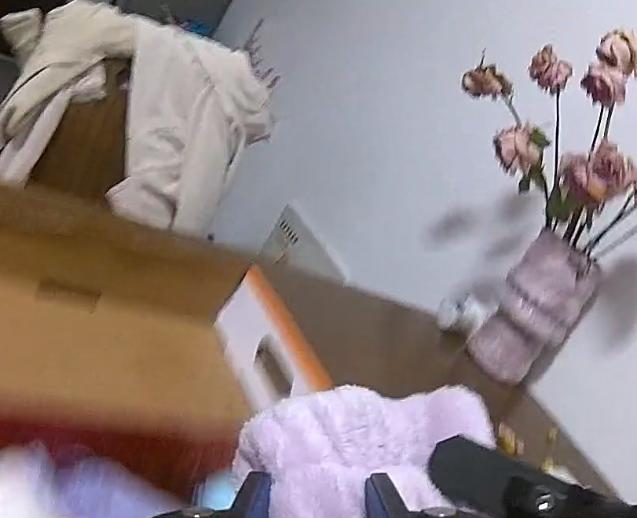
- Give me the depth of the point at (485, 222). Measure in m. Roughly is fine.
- 1.1 m
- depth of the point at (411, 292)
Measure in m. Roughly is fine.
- 1.3 m
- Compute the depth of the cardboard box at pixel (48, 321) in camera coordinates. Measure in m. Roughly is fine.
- 0.4 m
